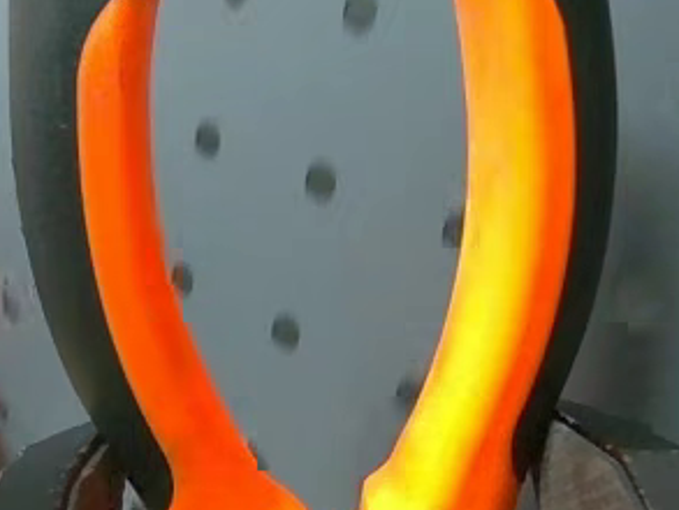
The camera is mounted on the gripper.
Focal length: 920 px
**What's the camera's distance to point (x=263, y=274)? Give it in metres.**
Roughly 0.145 m.

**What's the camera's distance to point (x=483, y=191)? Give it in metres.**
Roughly 0.087 m.

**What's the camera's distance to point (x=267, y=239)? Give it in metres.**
Roughly 0.143 m.

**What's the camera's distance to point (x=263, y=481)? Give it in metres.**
Roughly 0.092 m.

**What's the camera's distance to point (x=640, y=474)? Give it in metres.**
Roughly 0.081 m.

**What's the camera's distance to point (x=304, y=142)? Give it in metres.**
Roughly 0.137 m.

